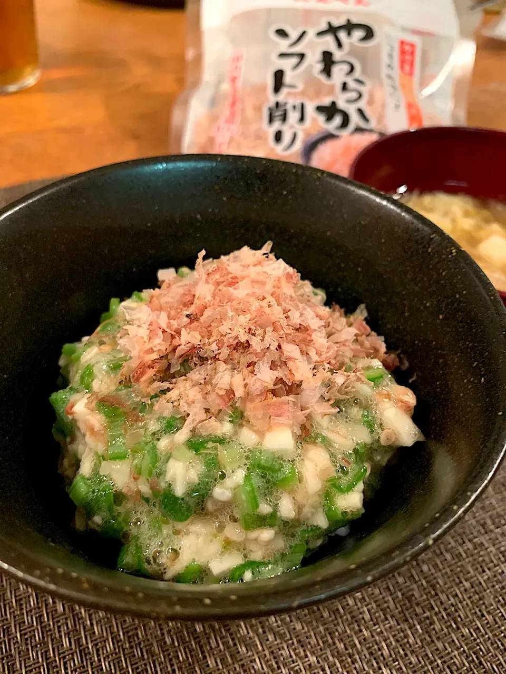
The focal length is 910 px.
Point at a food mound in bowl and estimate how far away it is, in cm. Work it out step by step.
Location: (226, 421)
Edges: (70, 483), (391, 354)
Size in the image = √((391 - 70)² + (483 - 354)²) = 346 px
Actual size ≈ 8.7 cm
Depth = focal length · actual size / size in the image = 910 · 8.7 / 346 = 22.9 cm
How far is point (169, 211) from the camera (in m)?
0.276
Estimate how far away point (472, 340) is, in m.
0.233
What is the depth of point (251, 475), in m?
0.217
